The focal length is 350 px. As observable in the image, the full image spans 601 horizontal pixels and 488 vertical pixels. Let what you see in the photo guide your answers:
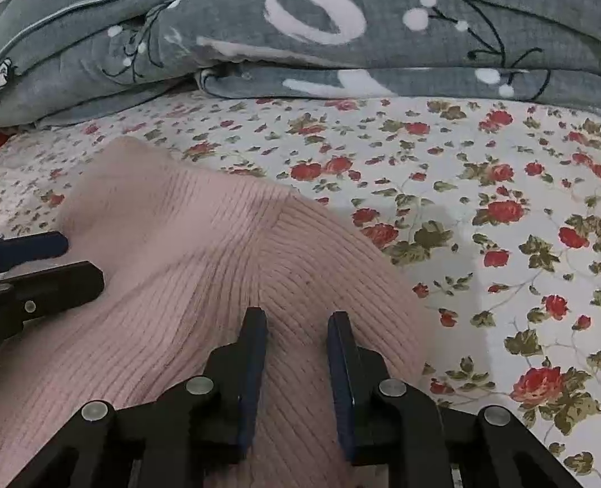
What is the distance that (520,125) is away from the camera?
0.224 meters

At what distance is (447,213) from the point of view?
0.596 feet

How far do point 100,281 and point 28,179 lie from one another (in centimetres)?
34.4

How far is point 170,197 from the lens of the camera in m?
0.187

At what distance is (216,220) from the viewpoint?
0.546 ft

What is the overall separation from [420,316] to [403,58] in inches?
9.44

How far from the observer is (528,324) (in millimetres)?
122

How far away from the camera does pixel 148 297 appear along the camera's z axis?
131 mm

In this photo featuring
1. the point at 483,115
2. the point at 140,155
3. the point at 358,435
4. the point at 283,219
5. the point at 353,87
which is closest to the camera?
the point at 358,435

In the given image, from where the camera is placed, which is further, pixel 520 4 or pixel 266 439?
pixel 520 4

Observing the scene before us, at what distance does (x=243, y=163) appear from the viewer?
0.860 feet

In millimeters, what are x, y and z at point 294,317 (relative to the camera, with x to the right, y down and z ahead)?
(-2, 27, 124)

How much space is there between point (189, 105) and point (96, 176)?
20.5 centimetres

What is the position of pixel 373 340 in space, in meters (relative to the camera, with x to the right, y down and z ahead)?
(0.025, 0.034, 0.116)

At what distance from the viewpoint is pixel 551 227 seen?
155 mm

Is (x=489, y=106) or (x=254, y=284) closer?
(x=254, y=284)

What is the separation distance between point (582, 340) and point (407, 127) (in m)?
0.199

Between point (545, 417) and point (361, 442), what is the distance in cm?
8.2

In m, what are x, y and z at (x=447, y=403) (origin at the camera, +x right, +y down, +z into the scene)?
(0.054, 0.059, 0.110)

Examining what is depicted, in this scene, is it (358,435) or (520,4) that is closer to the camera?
(358,435)

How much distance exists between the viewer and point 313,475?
0.273ft

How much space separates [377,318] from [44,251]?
0.189m

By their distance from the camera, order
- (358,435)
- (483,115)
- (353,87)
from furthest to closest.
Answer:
(353,87) > (483,115) > (358,435)
